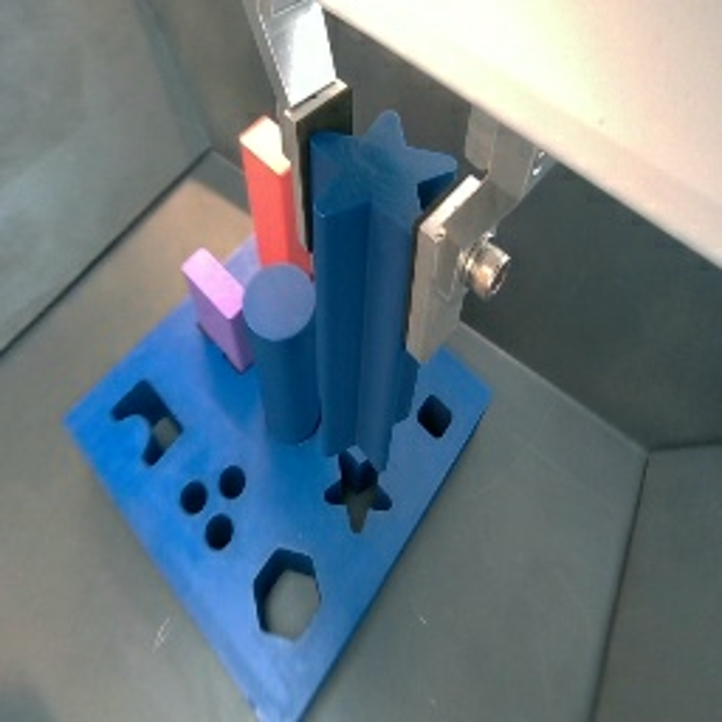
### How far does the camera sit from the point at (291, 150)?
roughly 13.8 centimetres

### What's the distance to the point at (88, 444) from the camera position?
roughly 31.2 centimetres

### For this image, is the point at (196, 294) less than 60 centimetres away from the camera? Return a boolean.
true

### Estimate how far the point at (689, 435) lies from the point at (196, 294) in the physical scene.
roughly 39.9 centimetres

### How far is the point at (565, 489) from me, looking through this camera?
roughly 36.6 centimetres

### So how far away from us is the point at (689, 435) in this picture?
roughly 35.5 centimetres

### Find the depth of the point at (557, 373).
roughly 39.9 centimetres

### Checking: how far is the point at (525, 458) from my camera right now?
roughly 37.5 centimetres

